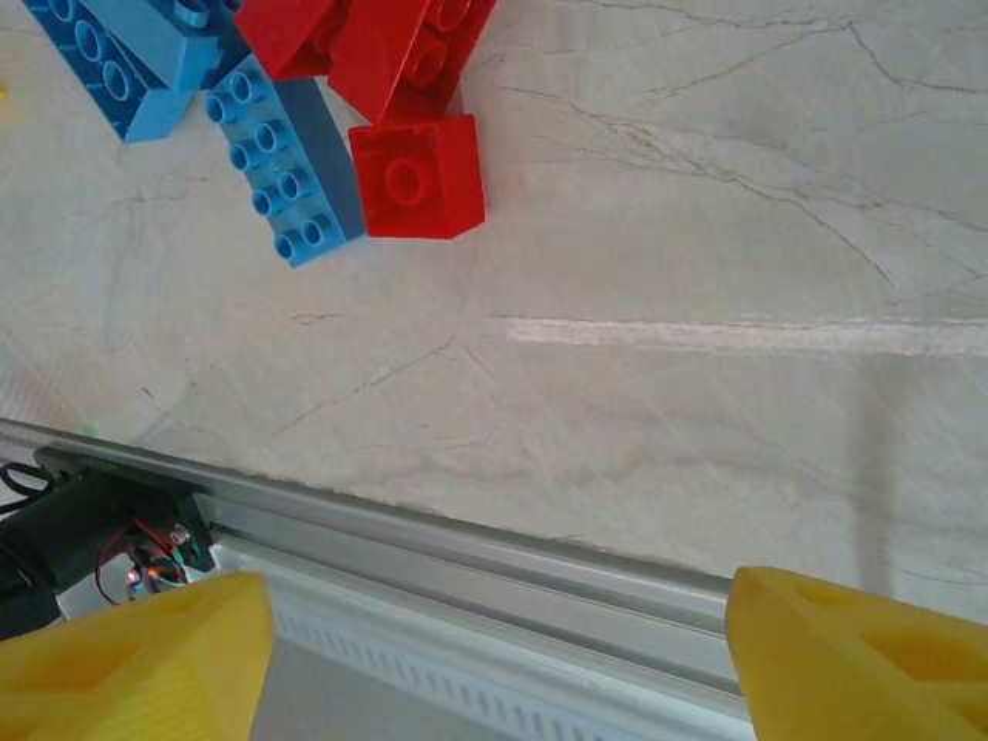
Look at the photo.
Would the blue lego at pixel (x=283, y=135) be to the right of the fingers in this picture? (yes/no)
No
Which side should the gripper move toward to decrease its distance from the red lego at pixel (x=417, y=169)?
Left
